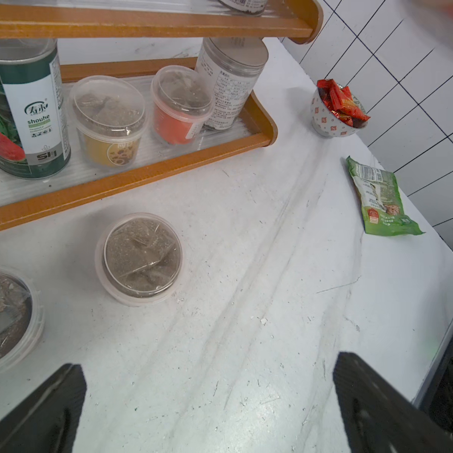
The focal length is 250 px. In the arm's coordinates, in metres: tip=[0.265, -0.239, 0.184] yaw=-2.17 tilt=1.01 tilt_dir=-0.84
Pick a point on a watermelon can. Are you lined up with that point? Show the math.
Watermelon can: at (6, 74)
Where the gripper would land if lowered straight down: (127, 373)
Offset right in the image ≈ -0.118 m
Offset up in the image ≈ 0.167 m
Image right, in the arm's axes = (cos(yaw), sin(yaw)) = (cos(-2.17), sin(-2.17)) = (-0.564, -0.826)
Image up, in the arm's axes = (-sin(yaw), cos(yaw)) = (0.826, -0.564)
Move = offset right × image right + offset up × image up = -0.118 × (-0.564, -0.826) + 0.167 × (0.826, -0.564) = (0.204, 0.003) m
Target = tip + move = (0.265, -0.239) + (0.204, 0.003) = (0.469, -0.236) m
Distance to move = √(0.204² + 0.003²) = 0.204 m
Lined up (within 0.02 m)? 0.204 ≥ 0.02, so no
